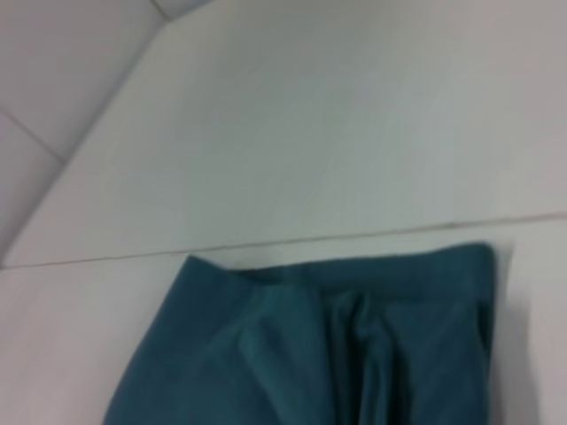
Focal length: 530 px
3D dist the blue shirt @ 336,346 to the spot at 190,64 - 66.8 centimetres
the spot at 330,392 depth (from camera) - 31.5 centimetres
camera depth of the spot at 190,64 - 88.5 centimetres
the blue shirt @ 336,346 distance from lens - 33.6 centimetres
